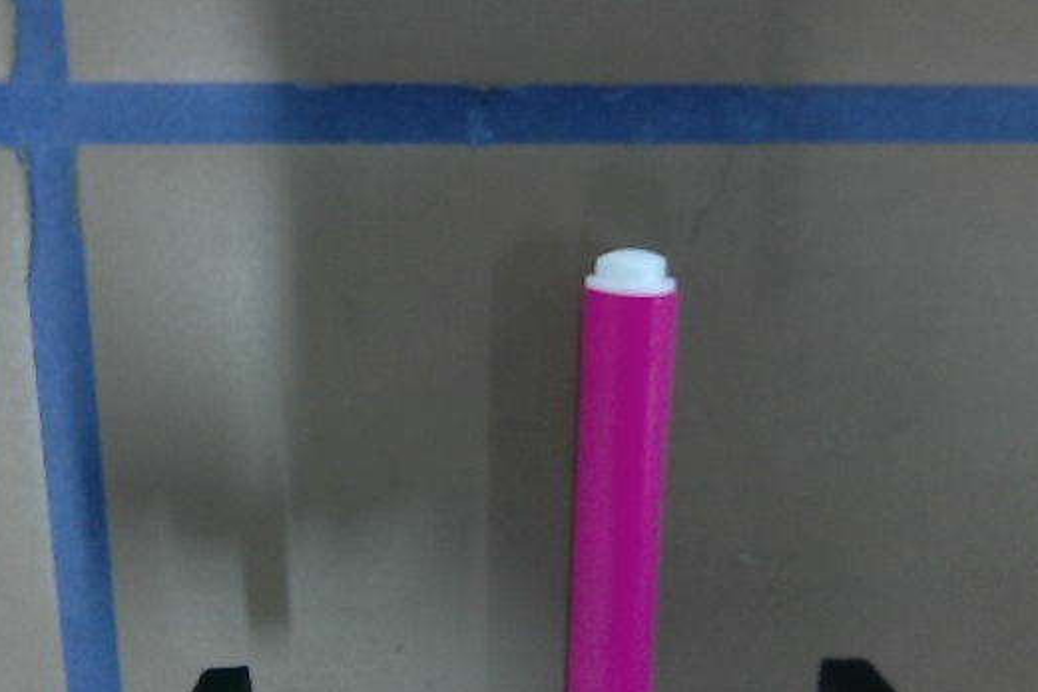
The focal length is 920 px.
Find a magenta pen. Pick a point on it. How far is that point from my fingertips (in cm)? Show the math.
Where the fingertips would meet: at (529, 684), depth: about 16.0 cm
Magenta pen: at (632, 294), depth: about 15.5 cm
Forward = object depth - fingertip depth = 15.5 - 16.0 = -0.5 cm
Right of the fingertips: about 1.7 cm
Down from the fingertips: about -6.7 cm
Total distance = sqrt(forward^2 + right^2 + down^2) = sqrt((-0.5)^2 + 1.7^2 + (-6.7)^2) = 6.9 cm
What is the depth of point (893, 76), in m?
0.158
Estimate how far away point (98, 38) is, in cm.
14.7
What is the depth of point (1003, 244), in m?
0.165
